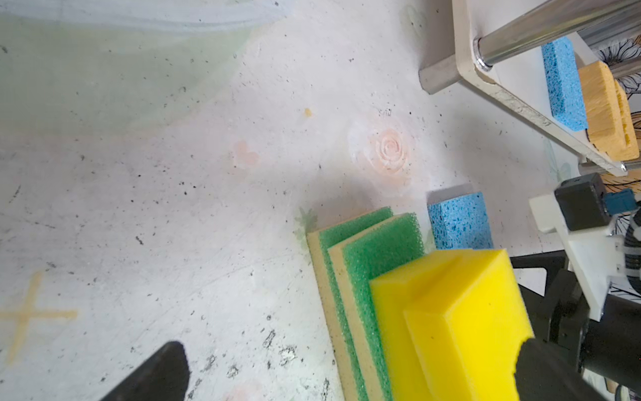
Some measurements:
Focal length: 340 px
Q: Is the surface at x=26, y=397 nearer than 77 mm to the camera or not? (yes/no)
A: No.
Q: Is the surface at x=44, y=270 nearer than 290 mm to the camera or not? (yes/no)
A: Yes.
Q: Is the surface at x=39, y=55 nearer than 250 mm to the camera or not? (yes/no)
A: Yes.
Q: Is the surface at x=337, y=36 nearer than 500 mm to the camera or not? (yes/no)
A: Yes.
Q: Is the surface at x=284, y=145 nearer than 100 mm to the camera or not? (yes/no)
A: No.
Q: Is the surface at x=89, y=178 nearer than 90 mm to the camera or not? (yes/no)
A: No.
